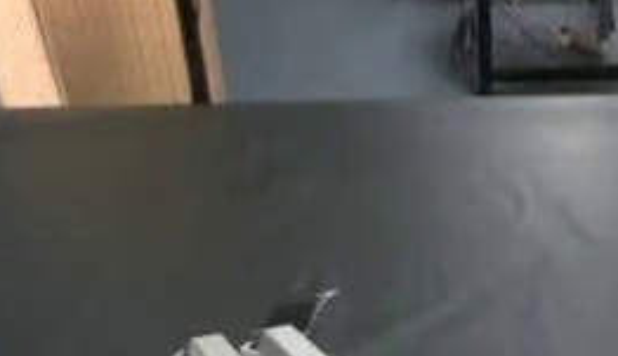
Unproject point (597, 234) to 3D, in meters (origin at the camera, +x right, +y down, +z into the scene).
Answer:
(0.168, 0.034, 0.434)

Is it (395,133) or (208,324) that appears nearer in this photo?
(208,324)

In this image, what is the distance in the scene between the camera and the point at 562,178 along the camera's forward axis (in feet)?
1.604

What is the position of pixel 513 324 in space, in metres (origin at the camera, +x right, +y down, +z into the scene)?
(0.103, 0.073, 0.383)

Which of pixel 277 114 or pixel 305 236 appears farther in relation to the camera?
pixel 277 114

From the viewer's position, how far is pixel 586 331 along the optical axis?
1.213 ft

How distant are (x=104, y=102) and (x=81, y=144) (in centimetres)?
161.3

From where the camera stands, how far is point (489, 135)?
55.1cm

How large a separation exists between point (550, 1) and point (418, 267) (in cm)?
312.9

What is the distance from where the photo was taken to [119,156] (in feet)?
1.949

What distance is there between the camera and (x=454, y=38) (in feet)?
9.790

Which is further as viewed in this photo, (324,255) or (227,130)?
(227,130)

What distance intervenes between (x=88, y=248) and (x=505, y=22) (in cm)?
280.2

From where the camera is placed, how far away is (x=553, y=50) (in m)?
2.746

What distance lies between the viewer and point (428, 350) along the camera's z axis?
37.9 cm

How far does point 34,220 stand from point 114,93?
1.689 m

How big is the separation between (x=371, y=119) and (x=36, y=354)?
28.5 cm

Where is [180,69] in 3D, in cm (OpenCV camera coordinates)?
(-32.6, -28.8, 211.6)

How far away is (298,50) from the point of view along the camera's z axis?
10.028ft

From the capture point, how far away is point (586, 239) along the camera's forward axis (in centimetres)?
43.2

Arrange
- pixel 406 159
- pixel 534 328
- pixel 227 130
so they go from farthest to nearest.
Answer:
pixel 227 130, pixel 406 159, pixel 534 328

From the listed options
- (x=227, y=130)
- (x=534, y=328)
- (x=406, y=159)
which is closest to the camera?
(x=534, y=328)

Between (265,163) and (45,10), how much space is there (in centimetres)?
165.0
